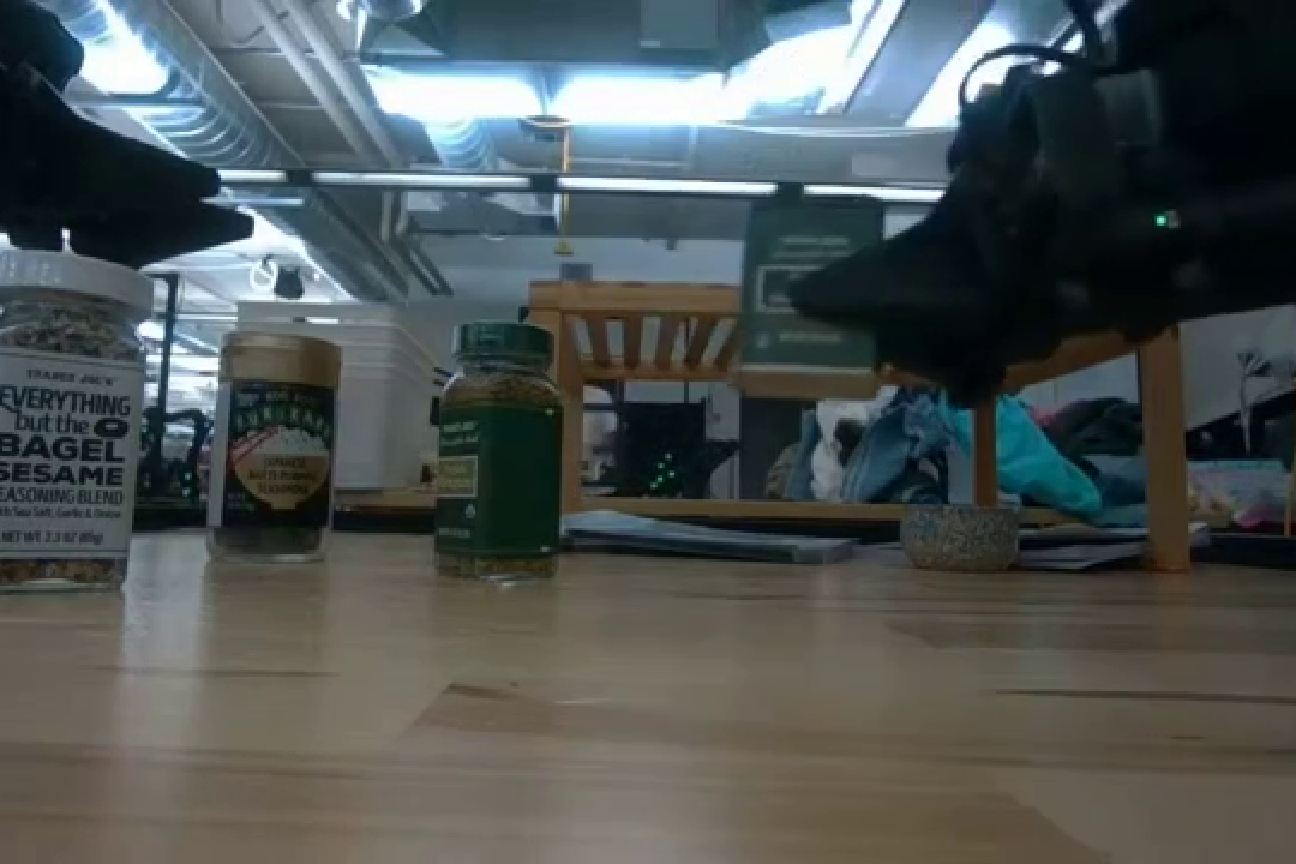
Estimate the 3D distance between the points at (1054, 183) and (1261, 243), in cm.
11.4
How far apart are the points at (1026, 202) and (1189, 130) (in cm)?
10.9
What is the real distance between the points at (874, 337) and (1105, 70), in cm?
12.9
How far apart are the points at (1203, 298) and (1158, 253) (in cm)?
2.8
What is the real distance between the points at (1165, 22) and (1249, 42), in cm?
3.1
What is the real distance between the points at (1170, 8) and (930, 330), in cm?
14.8
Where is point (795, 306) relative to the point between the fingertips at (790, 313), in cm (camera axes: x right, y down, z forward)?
-0.2, 0.0, -1.8
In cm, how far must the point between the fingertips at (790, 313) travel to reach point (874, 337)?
4.0
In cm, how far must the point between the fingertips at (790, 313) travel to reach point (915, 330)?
5.7
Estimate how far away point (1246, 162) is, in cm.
33.8
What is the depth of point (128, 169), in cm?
34.8
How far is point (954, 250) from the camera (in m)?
0.304
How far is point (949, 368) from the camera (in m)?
0.338
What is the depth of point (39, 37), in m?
0.372
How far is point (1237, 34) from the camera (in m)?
0.289
